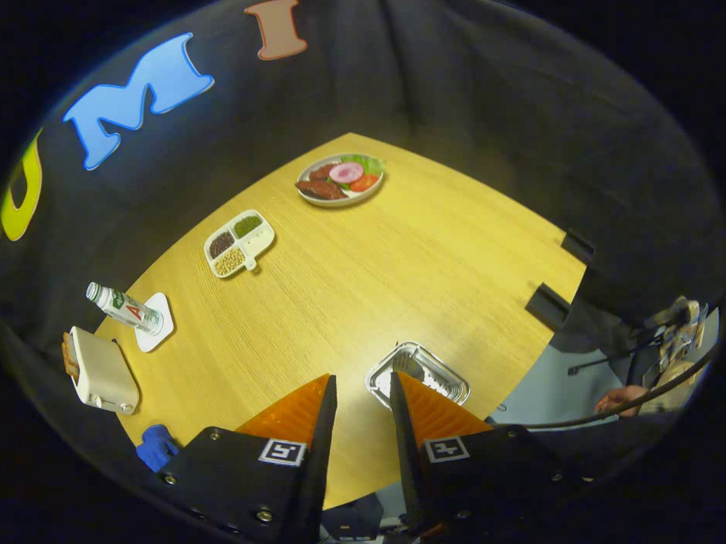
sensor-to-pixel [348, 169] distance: 21.8 inches.
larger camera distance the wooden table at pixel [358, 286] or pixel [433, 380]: The wooden table at pixel [358, 286].
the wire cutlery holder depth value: Not in the image.
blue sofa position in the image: Not visible.
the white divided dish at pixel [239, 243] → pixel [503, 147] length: 25.4 inches.
